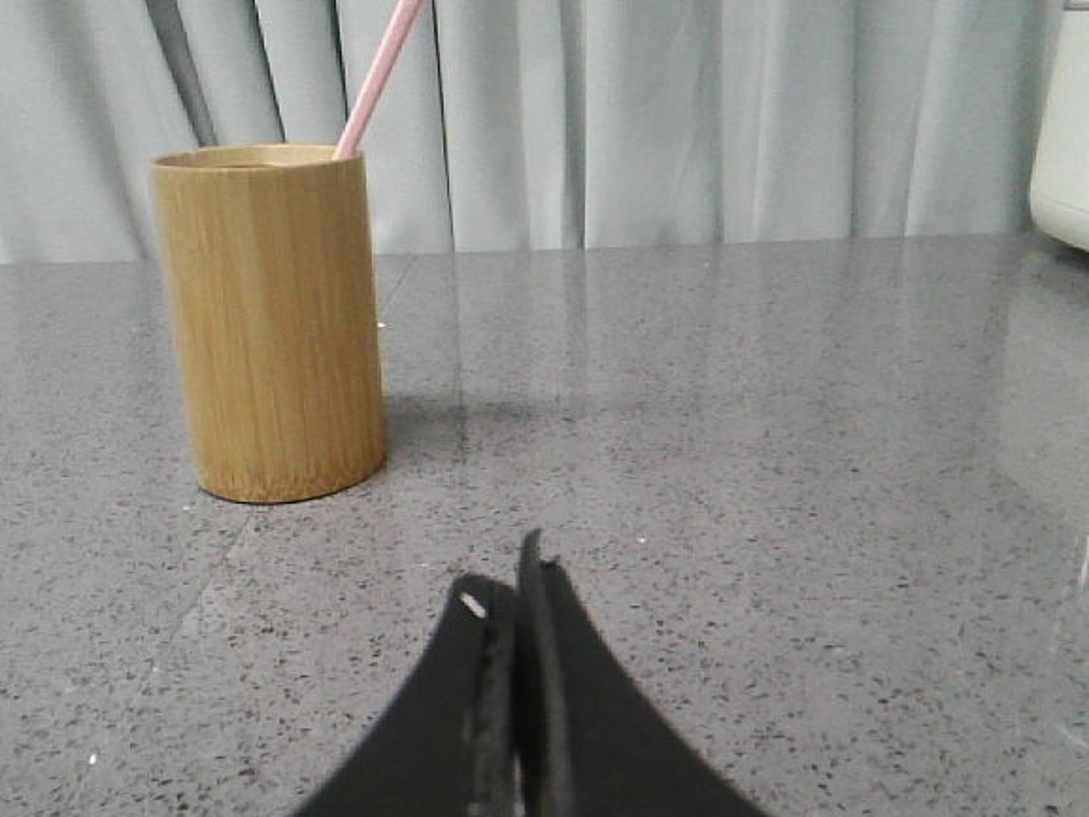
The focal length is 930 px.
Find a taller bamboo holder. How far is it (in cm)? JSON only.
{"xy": [268, 321], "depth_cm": 34.1}
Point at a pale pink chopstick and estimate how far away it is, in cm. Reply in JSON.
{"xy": [384, 50], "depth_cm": 34.8}
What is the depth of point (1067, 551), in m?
0.310
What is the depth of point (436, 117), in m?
0.741
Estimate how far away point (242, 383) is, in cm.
35.0
